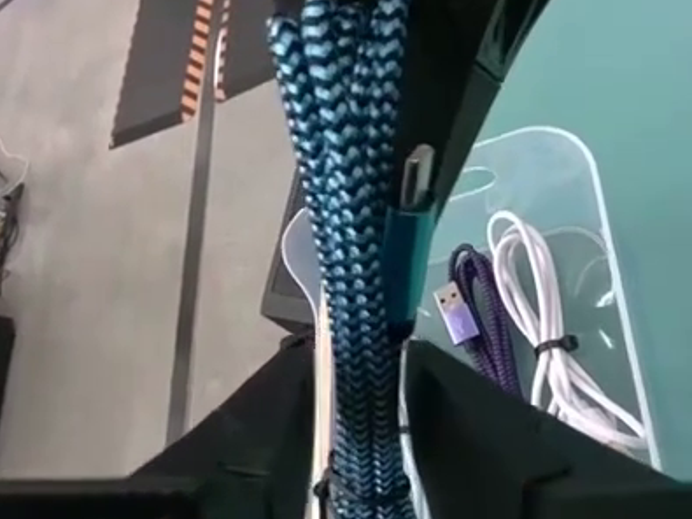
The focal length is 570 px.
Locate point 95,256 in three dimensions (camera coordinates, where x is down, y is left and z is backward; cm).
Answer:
(-1.0, 92.7, -203.3)

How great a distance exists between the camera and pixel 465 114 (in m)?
0.091

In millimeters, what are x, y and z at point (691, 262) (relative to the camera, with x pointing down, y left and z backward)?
(1, -144, -246)

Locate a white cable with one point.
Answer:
[568,363]

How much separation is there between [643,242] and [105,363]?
1.852 m

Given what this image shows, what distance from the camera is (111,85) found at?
90.94 inches

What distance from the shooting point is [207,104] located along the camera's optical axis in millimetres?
1885

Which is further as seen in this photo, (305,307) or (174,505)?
(305,307)

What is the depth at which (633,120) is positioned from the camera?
10.82 inches

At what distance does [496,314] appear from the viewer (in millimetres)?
271

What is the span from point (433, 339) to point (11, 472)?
2.192 metres

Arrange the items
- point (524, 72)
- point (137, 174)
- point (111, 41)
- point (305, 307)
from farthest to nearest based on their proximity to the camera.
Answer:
1. point (111, 41)
2. point (137, 174)
3. point (305, 307)
4. point (524, 72)

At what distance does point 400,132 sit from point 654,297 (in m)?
0.204

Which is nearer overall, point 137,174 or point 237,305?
point 237,305

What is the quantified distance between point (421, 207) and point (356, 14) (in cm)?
3.1

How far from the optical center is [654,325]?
0.809 ft

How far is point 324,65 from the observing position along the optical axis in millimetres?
81

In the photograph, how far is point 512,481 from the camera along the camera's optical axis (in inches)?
2.50
